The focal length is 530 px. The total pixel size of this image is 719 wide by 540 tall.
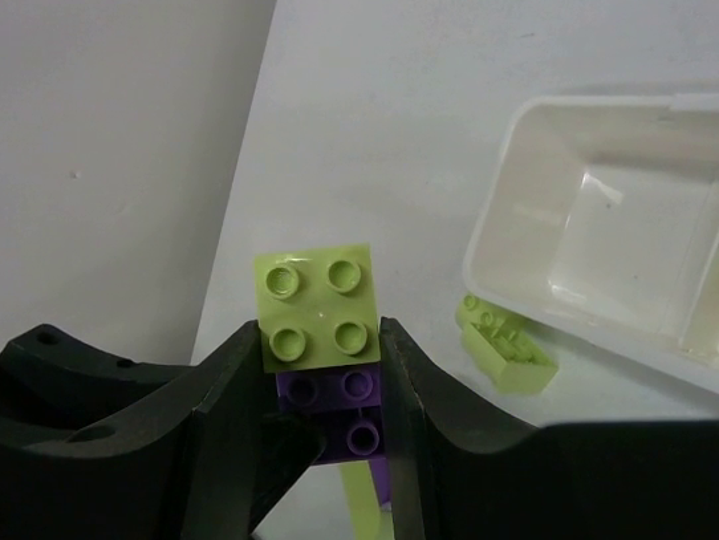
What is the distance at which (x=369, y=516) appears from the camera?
0.289 m

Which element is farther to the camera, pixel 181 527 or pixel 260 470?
pixel 260 470

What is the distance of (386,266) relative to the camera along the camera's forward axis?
1.304 ft

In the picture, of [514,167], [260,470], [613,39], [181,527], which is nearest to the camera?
[181,527]

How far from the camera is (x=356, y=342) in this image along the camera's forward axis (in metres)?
0.139

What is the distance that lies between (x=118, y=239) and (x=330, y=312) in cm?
58.9

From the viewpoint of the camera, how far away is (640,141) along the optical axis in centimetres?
24.2

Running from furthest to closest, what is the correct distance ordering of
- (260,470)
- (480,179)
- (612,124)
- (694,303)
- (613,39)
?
(480,179) > (613,39) > (612,124) > (694,303) > (260,470)

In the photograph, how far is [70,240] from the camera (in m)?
0.613

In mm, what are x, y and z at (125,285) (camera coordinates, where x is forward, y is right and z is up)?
(661, -300, -20)

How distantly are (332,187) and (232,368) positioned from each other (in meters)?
0.380

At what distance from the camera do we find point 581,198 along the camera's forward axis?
0.925ft

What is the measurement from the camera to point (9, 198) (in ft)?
1.866

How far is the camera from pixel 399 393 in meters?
0.095

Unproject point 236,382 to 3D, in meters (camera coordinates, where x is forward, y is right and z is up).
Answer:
(0.103, -0.024, -0.022)

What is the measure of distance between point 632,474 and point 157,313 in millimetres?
720

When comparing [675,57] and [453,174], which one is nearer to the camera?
[675,57]

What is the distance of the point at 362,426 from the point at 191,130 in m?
0.617

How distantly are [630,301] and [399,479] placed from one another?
0.201 meters

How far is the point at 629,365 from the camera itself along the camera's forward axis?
0.252 metres

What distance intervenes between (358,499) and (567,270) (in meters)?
0.171

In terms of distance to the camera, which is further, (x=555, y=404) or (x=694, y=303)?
(x=555, y=404)

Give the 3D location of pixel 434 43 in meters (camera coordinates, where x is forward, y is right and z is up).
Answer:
(0.399, 0.057, 0.174)
